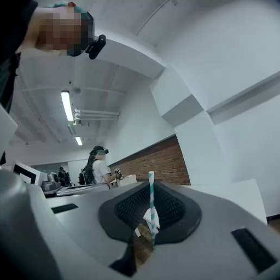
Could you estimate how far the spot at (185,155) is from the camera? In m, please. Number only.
0.81

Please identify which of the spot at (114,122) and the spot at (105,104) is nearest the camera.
spot at (105,104)

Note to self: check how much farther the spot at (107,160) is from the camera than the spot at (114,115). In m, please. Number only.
1.80

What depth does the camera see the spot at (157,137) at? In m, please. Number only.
1.24

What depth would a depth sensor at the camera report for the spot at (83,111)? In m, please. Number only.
2.01

